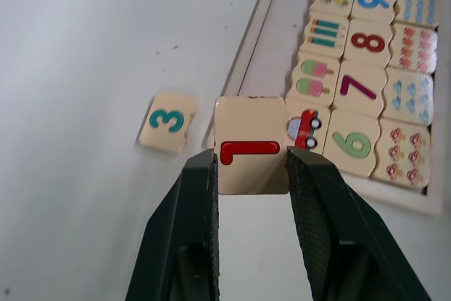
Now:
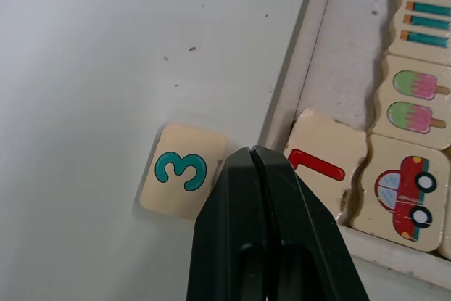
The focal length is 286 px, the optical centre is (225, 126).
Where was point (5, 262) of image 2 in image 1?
[47, 180]
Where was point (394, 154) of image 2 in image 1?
[298, 109]
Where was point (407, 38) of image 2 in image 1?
[311, 41]
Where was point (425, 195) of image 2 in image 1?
[315, 130]
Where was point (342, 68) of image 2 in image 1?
[272, 59]
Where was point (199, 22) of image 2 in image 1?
[181, 29]
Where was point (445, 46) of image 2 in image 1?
[333, 46]
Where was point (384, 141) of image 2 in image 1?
[293, 101]
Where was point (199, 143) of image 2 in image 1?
[179, 103]
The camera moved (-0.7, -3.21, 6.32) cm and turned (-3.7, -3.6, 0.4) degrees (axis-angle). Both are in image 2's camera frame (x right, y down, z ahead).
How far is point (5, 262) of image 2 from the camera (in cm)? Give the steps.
Match in image 1: (47, 180)
Lens distortion: small
Without the rotation = (47, 180) rotated by (3.7, 3.6, -0.4) degrees = (73, 161)
Parallax in y = 161 − 262 = -101 px
Pixels from centre = 161 − 126 = 35 px
Depth = (focal length × move down − pixels from centre × move ahead) ÷ parallax = (286 × (-3.21) − 35 × 6.32) ÷ (-101) = (-918.06 − 221.2) ÷ (-101) = -1139.26 ÷ (-101) = 11.3 cm
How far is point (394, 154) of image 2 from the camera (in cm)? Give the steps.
Match in image 1: (298, 109)
Lens distortion: small
Without the rotation = (298, 109) rotated by (3.7, 3.6, -0.4) degrees = (318, 89)
Parallax in x = 318 − 394 = -76 px
Pixels from centre = 318 − 225 = 93 px
Depth = (focal length × move right − pixels from centre × move ahead) ÷ parallax = (286 × (-0.7) − 93 × 6.32) ÷ (-76) = (-200.2 − 587.76) ÷ (-76) = -787.96 ÷ (-76) = 10.4 cm
